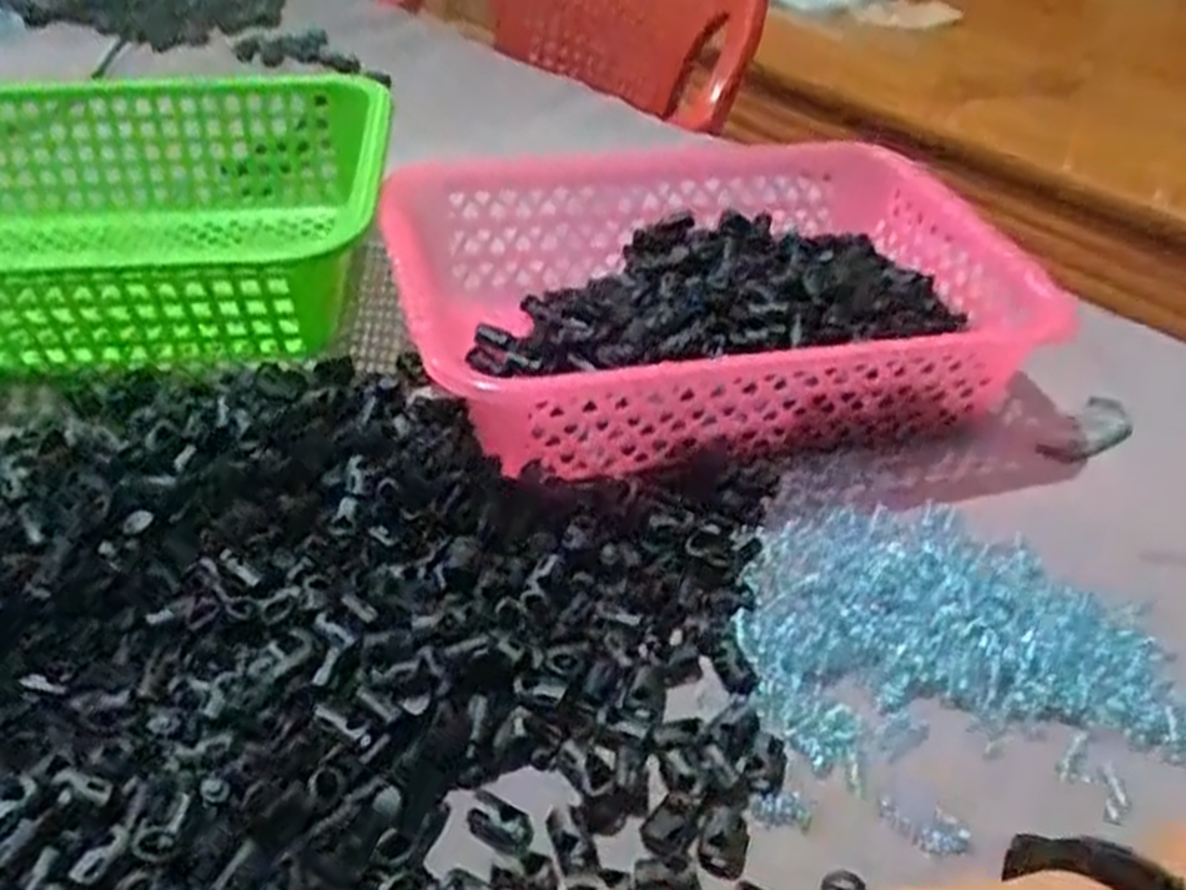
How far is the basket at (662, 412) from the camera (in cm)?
57.7
